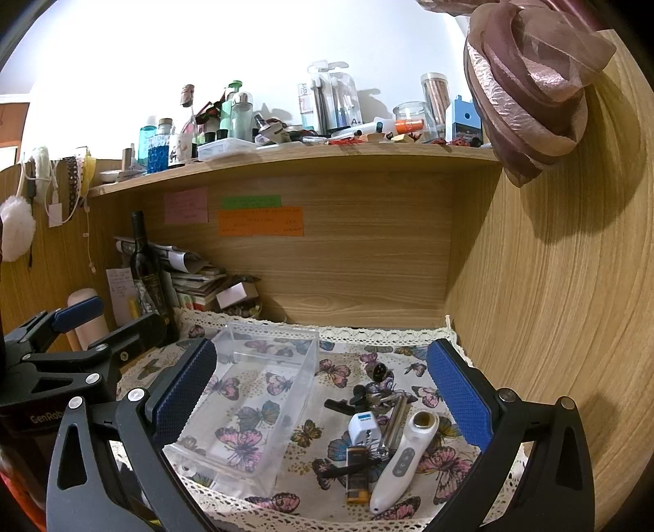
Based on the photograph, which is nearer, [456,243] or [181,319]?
[456,243]

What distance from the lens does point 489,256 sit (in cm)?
30.6

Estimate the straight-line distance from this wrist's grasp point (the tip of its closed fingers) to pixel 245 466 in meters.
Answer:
0.226

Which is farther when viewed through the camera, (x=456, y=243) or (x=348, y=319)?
(x=348, y=319)

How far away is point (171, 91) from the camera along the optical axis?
1.609 feet

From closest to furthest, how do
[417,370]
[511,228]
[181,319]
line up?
[511,228] < [417,370] < [181,319]

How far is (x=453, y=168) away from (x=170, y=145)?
0.486 m

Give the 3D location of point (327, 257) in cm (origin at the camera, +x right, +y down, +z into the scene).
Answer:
(1.6, -3.1, 53.8)

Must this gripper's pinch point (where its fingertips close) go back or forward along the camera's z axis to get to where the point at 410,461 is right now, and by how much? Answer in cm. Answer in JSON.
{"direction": "forward", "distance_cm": 7.6}

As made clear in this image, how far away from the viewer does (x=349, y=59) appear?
16.43 inches

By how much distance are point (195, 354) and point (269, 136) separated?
27.2 cm

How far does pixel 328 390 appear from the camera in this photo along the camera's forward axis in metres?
0.358

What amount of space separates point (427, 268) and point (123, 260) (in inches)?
28.60

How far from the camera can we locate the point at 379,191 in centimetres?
47.9

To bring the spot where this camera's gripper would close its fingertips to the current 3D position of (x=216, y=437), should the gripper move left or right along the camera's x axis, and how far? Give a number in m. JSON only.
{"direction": "left", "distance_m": 0.135}

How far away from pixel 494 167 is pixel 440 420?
0.354 m

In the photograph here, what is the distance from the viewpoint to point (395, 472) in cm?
19.5

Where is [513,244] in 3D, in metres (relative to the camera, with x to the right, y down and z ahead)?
(0.234, -0.033, 0.238)

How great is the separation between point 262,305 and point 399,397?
38.9 cm

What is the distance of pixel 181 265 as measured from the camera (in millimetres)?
474

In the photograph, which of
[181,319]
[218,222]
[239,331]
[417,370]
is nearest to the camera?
[417,370]

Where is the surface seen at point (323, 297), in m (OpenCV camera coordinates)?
(0.009, 0.058, 0.565)

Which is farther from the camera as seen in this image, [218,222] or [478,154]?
[218,222]

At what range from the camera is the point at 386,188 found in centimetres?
47.4

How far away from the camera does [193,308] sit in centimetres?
50.0

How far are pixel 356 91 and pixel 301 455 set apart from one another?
0.599m

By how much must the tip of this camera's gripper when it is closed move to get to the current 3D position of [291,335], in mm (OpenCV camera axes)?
(-49, 70, 282)
